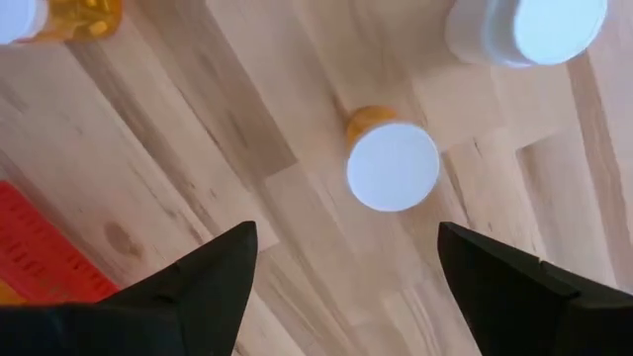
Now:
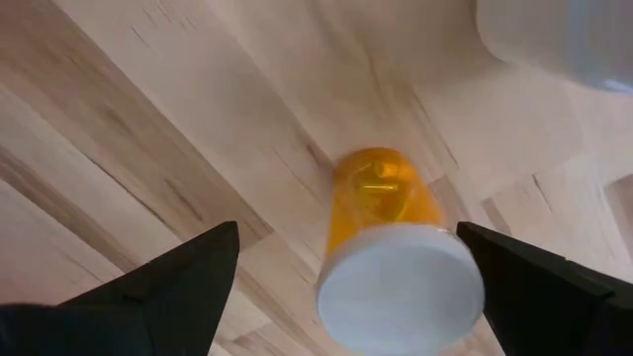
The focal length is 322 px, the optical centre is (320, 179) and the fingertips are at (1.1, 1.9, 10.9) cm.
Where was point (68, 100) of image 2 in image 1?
[177, 45]
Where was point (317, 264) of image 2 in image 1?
[325, 194]
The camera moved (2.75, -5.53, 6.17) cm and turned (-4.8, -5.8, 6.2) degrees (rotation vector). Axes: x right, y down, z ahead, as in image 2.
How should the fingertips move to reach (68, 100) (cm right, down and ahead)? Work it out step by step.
In image 1: (177, 45)
Lens distortion: small
With the camera's turn undone = (177, 45) rotated by (4.8, 5.8, -6.2) degrees = (195, 33)
Disparity in x = 195 - 68 = 127 px
Pixels from centre = 195 - 320 = -125 px
Depth = (focal length * move right - pixels from centre * move ahead) / disparity = (322 * 2.75 - (-125) * 6.17) / 127 = (885.5 - (-771.25)) / 127 = 1656.75 / 127 = 13.0 cm
Right of the camera ~ -10.3 cm
Down from the camera ~ -3.3 cm
From the fingertips = (right, down, depth) - fingertips = (-10.3, -3.3, 13.0) - (1.1, 1.9, 10.9) = (-11.4, -5.2, 2.1) cm
Is that point where the fingertips would close? no
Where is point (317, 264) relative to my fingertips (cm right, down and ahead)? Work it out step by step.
In image 1: (325, 194)
Lens distortion: small
With the camera's turn undone = (325, 194) rotated by (4.8, 5.8, -6.2) degrees = (358, 165)
Disparity in y = 165 - 264 = -99 px
Pixels from centre = 165 - 179 = -14 px
Depth = (focal length * move down - pixels from centre * move ahead) / disparity = (322 * (-5.53) - (-14) * 6.17) / (-99) = (-1780.66 - (-86.38)) / (-99) = -1694.28 / (-99) = 17.1 cm
Right of the camera = (x - centre x) * depth / focal length = (317 - 320) * 17.1 / 322 = -0.2 cm
Down from the camera = (y - centre y) * depth / focal length = (264 - 179) * 17.1 / 322 = 4.5 cm
From the fingertips = (right, down, depth) - fingertips = (-0.2, 4.5, 17.1) - (1.1, 1.9, 10.9) = (-1.3, 2.6, 6.2) cm
Is that point where the fingertips would close? no
